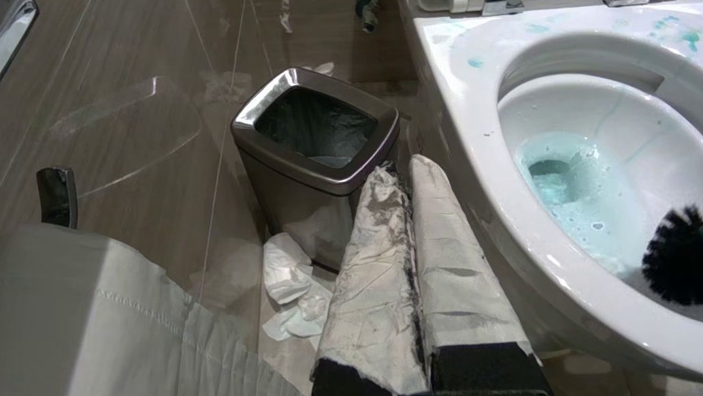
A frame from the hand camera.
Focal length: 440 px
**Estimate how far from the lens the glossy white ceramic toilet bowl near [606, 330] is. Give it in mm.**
370

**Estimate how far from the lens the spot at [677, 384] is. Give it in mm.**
706

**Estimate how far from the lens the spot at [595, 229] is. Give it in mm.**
599

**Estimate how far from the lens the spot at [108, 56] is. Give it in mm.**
383

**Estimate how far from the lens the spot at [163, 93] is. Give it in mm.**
488

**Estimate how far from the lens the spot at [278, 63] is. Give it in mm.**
1095

